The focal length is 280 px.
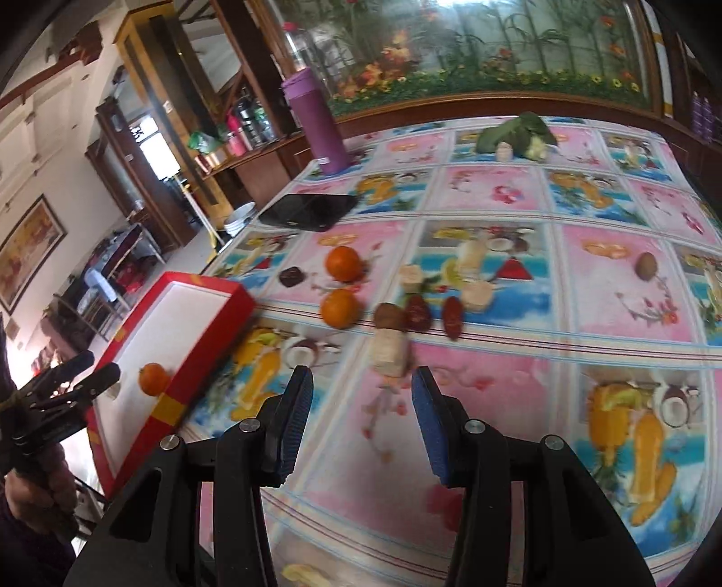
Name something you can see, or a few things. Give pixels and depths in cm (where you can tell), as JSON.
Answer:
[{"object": "brown mushroom cap", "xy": [389, 315], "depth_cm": 19.1}, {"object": "kiwi-like fruit", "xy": [646, 265]}, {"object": "pale mushroom", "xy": [389, 350], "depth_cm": 16.8}]

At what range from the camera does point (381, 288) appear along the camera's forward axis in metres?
0.242

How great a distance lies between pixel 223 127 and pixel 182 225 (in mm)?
2088

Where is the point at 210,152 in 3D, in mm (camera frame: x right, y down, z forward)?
(-1055, -1060, 1567)

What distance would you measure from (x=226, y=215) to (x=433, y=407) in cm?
243.0

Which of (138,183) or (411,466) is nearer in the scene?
(411,466)

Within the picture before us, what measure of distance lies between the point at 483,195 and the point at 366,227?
0.147 m

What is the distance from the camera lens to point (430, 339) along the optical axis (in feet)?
0.623

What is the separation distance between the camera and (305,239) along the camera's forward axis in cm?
34.9

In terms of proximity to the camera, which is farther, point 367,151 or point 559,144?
point 367,151

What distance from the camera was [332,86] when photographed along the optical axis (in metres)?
1.144

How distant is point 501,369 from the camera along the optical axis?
6.11 inches

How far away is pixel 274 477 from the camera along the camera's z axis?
0.209 feet

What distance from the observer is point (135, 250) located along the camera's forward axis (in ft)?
10.253

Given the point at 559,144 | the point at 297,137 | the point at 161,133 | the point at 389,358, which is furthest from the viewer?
the point at 161,133

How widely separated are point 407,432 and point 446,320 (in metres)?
0.079

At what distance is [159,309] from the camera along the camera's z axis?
0.357m

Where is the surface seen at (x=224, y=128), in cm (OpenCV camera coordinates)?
(-102.7, -131.8, 163.7)
